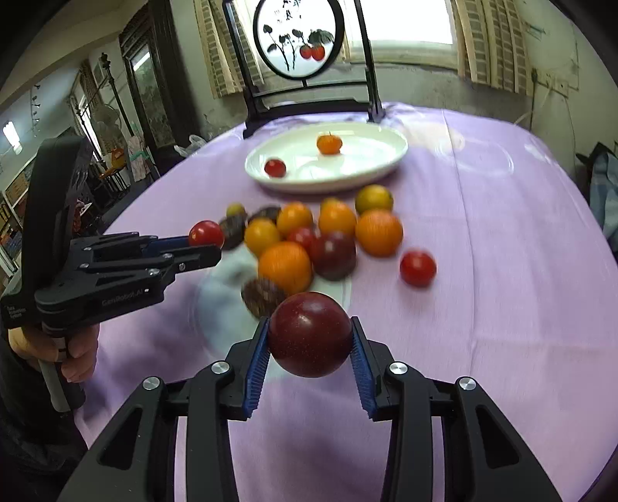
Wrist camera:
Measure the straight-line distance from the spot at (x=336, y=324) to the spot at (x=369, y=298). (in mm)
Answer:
98mm
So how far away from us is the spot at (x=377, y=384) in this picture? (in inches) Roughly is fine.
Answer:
3in
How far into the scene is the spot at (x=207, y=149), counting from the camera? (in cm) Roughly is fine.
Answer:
55cm
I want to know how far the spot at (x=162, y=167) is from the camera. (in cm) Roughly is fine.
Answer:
159cm
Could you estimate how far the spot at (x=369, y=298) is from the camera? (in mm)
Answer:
186mm
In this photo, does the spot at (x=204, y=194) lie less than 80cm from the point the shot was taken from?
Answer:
Yes
